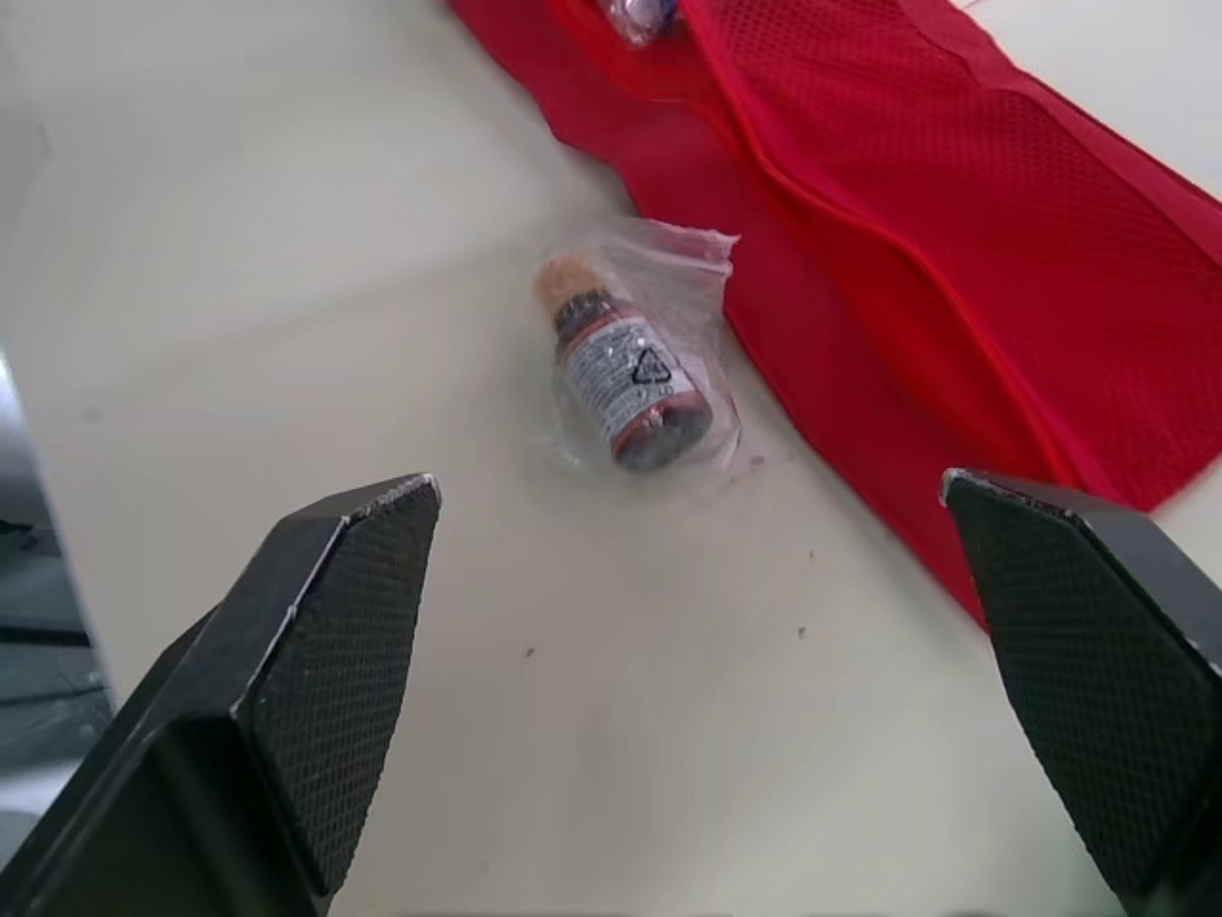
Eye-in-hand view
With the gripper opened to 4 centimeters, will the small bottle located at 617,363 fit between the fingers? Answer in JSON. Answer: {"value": true}
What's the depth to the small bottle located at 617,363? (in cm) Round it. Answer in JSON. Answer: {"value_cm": 19}
